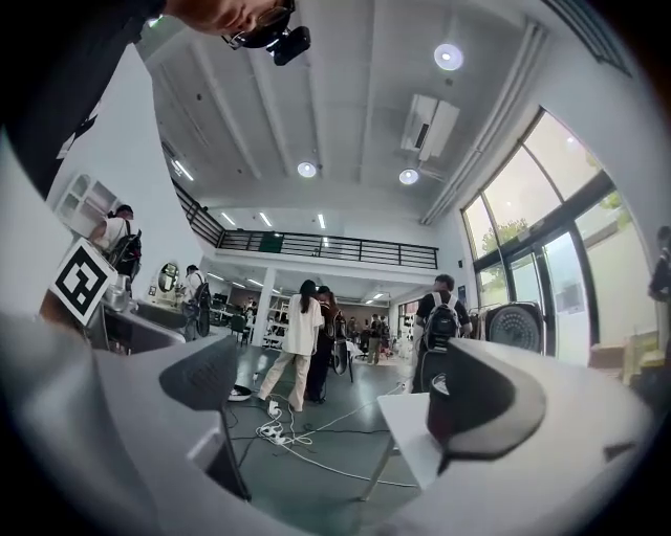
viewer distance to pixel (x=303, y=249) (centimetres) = 508
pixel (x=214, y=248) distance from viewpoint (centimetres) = 488
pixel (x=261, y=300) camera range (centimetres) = 427
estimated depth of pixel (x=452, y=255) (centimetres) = 406
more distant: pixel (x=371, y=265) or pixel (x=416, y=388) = pixel (x=371, y=265)
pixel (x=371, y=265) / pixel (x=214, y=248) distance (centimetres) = 547
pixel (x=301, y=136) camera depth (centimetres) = 413
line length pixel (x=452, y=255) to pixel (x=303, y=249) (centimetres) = 461
